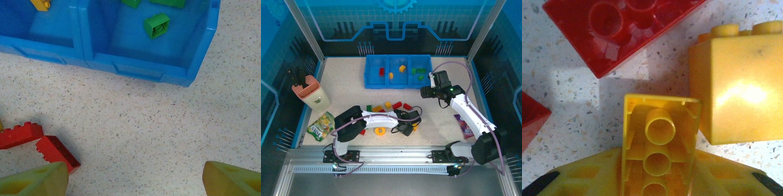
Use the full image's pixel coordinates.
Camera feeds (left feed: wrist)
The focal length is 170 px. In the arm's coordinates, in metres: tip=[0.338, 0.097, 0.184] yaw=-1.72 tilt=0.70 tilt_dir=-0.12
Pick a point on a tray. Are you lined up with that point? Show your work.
Tray: pixel (136, 70)
Where the gripper would land, going straight down: (137, 156)
Error right in the image ≈ 0.000 m
Error up in the image ≈ 0.118 m
Image right, in the arm's axes = (cos(yaw), sin(yaw)) = (cos(-1.72), sin(-1.72)) = (-0.149, -0.989)
Image up, in the arm's axes = (-sin(yaw), cos(yaw)) = (0.989, -0.149)
Move = error right × image right + error up × image up = 0.000 × (-0.149, -0.989) + 0.118 × (0.989, -0.149) = (0.117, -0.018) m
New position = tip + move = (0.338, 0.097) + (0.117, -0.018) = (0.455, 0.079) m
Length of the move = √(0.117² + (-0.018)²) = 0.118 m
Lined up (within 0.02 m)? 0.118 ≥ 0.02, so no
